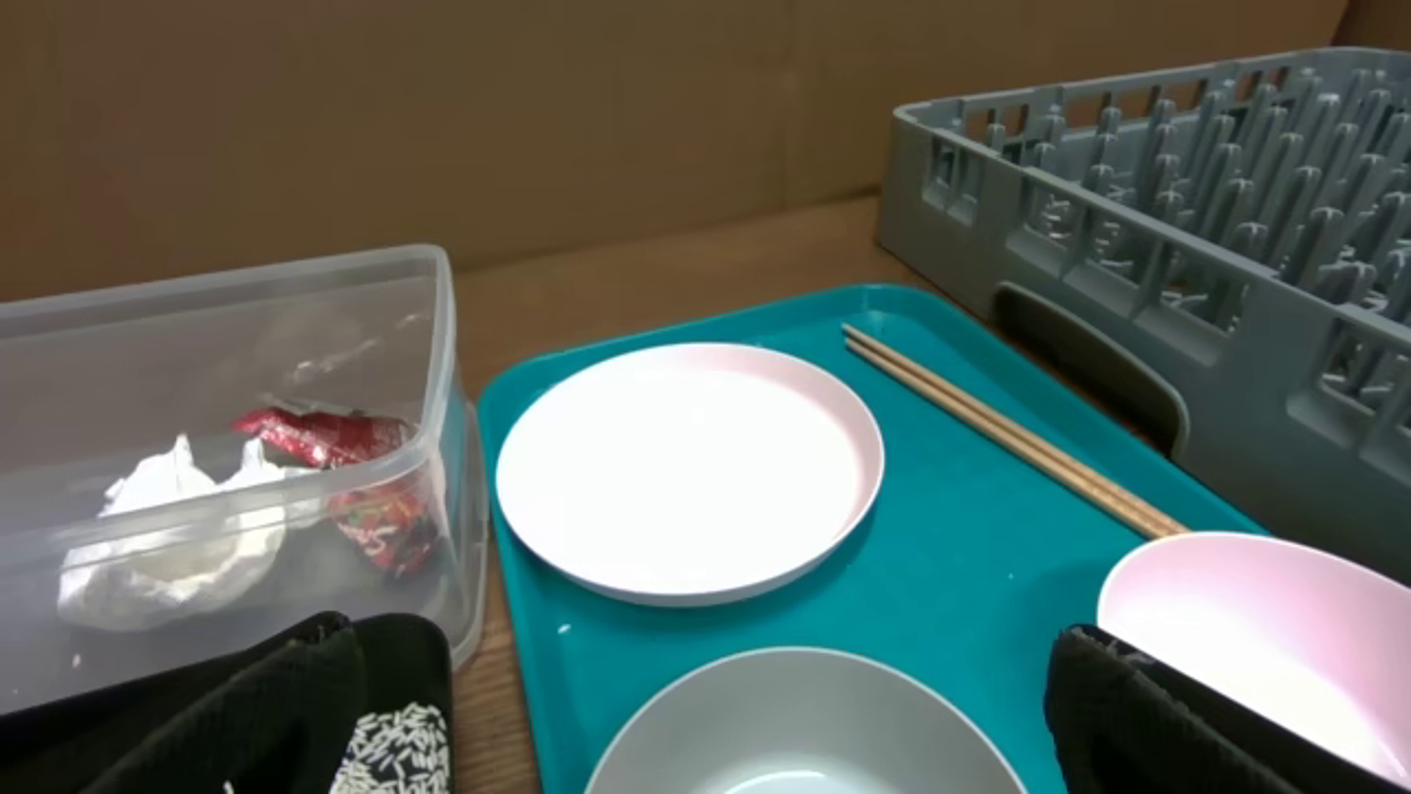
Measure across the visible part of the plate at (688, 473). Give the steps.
Physical size ≈ 18.2 cm
Opposite edges: (497, 475), (880, 475)
Size in the image = 880 - 497 = 383 px
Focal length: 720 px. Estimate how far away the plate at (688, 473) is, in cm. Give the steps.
Distance = focal length · physical size / size in the image = 720 · 18.2 / 383 = 34.2 cm
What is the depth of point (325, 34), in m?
0.47
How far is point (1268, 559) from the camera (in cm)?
24.9
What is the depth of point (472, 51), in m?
0.51
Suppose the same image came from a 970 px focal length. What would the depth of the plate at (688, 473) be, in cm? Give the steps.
Distance = focal length · physical size / size in the image = 970 · 18.2 / 383 = 46.1 cm
